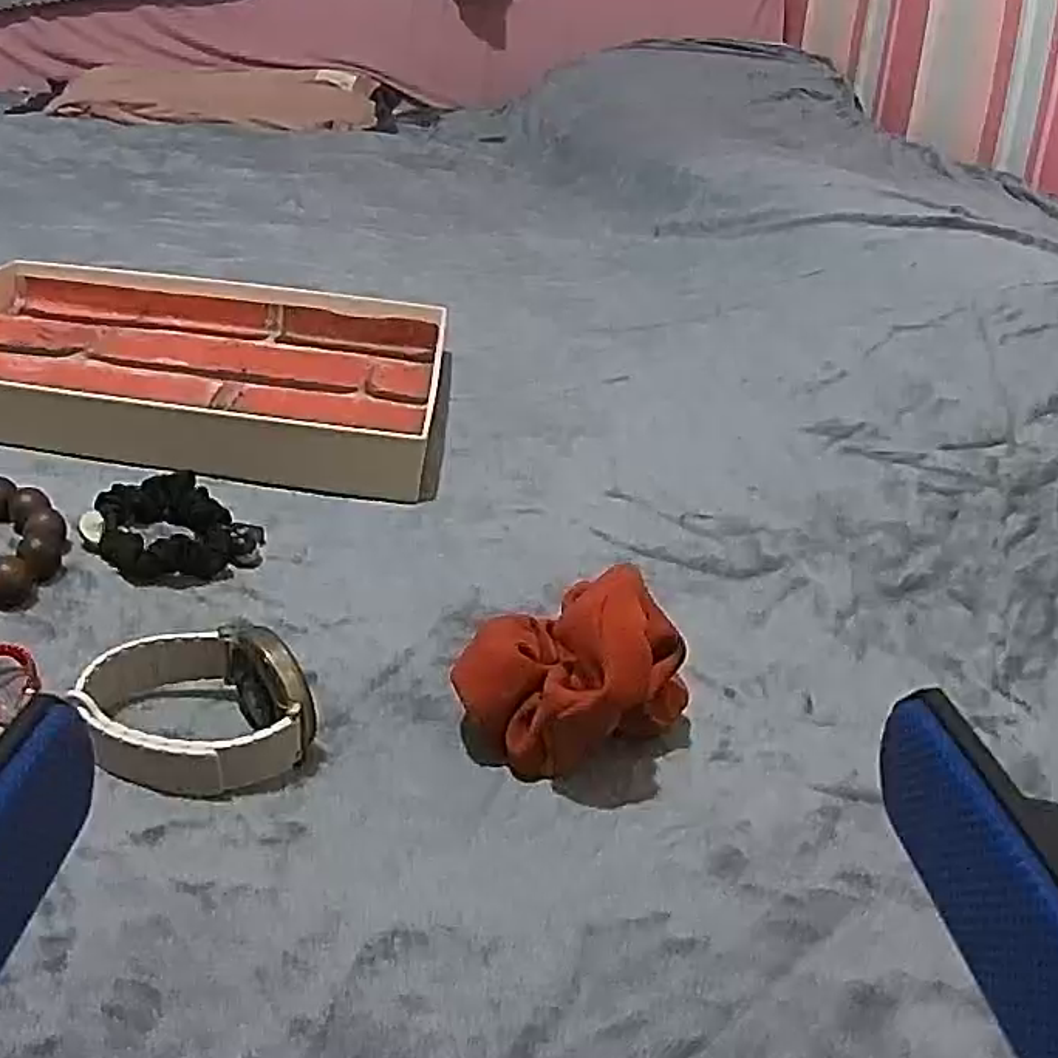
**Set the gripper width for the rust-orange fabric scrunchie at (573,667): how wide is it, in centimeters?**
5.1 cm

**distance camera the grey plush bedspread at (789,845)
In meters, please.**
0.272 m

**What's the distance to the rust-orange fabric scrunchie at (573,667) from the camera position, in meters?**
0.297 m

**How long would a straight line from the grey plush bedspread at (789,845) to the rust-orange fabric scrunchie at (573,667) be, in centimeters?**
9.2 cm

